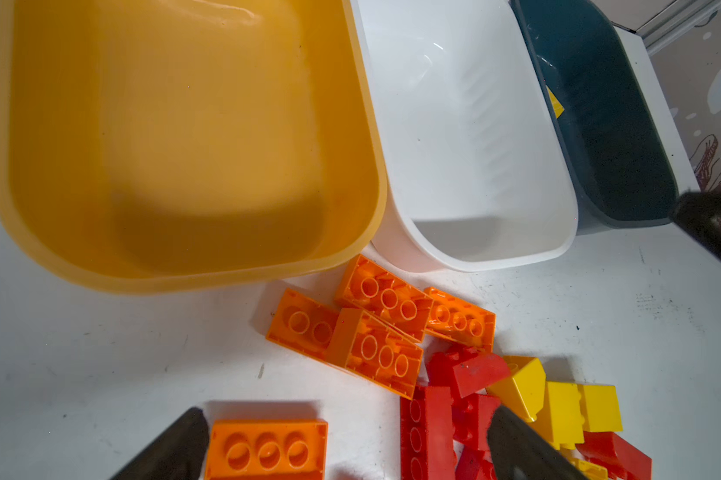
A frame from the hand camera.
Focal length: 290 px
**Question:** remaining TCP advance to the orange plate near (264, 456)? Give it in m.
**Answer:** 0.04 metres

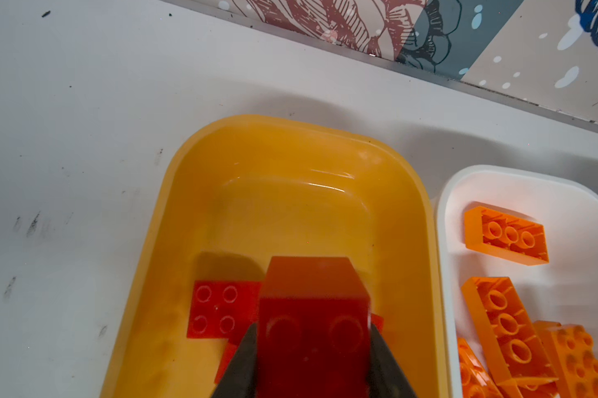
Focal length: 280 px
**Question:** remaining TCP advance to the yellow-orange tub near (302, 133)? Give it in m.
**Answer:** 0.11 metres

